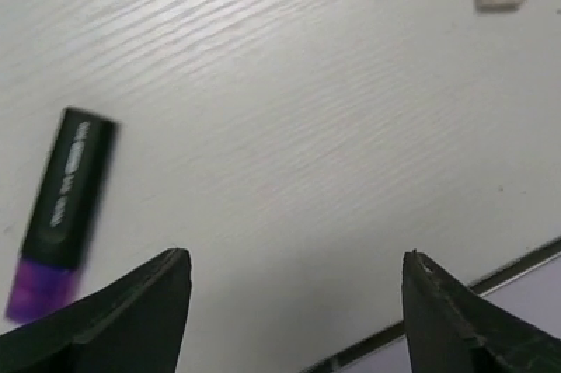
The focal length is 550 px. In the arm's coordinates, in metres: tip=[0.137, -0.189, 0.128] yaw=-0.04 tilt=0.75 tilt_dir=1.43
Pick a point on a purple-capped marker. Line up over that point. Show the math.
Purple-capped marker: at (62, 211)
Where the gripper would land: (281, 202)
Gap right in the image ≈ -0.100 m
Gap up in the image ≈ -0.001 m
Image right, in the arm's axes = (cos(yaw), sin(yaw)) = (cos(-0.04), sin(-0.04)) = (0.999, -0.040)
Image up, in the arm's axes = (-sin(yaw), cos(yaw)) = (0.040, 0.999)
Move = gap right * image right + gap up * image up = -0.100 * (0.999, -0.040) + (-0.001) * (0.040, 0.999) = (-0.100, 0.003) m
Goal = tip + move = (0.137, -0.189) + (-0.100, 0.003) = (0.037, -0.186) m
Distance to move = sqrt((-0.100)^2 + 0.003^2) = 0.100 m
Lined up before moving (within 0.02 m)? 0.100 >= 0.02, so no
